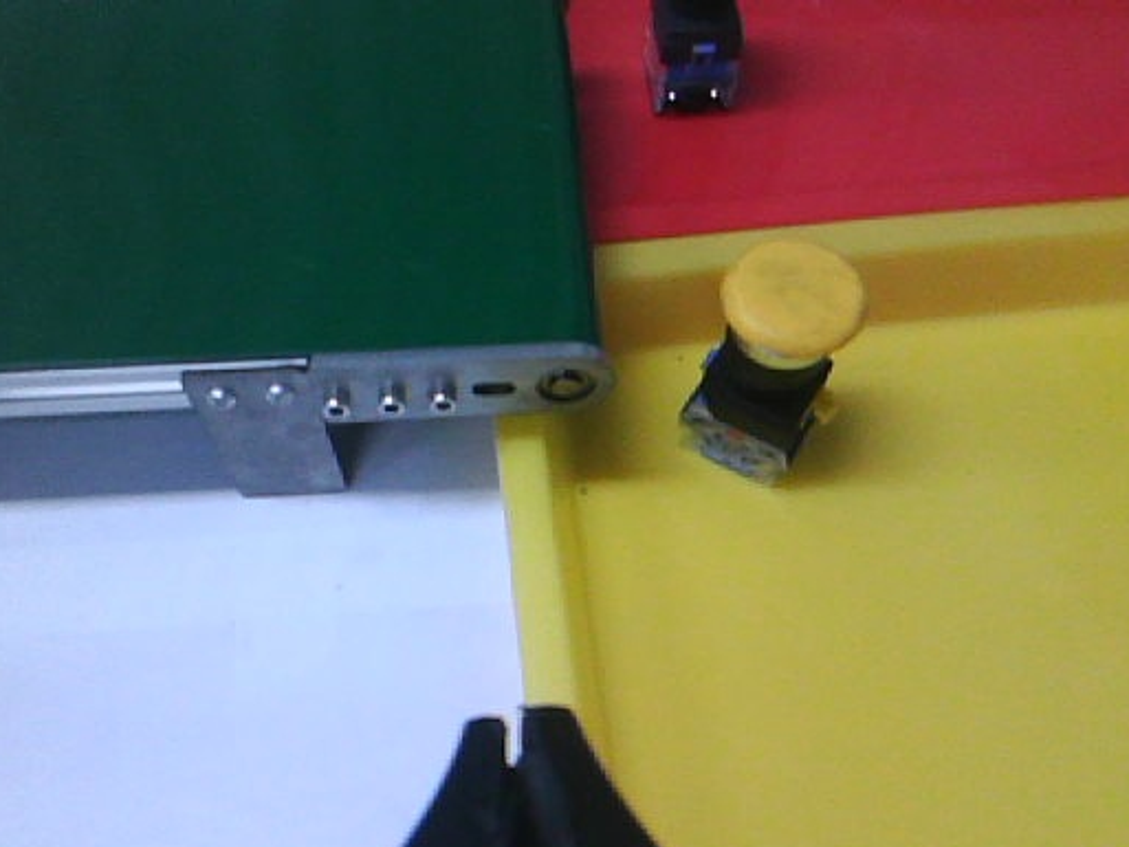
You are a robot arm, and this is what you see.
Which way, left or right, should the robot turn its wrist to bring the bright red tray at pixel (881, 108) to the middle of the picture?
Right.

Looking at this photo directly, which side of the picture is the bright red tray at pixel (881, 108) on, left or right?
Right.

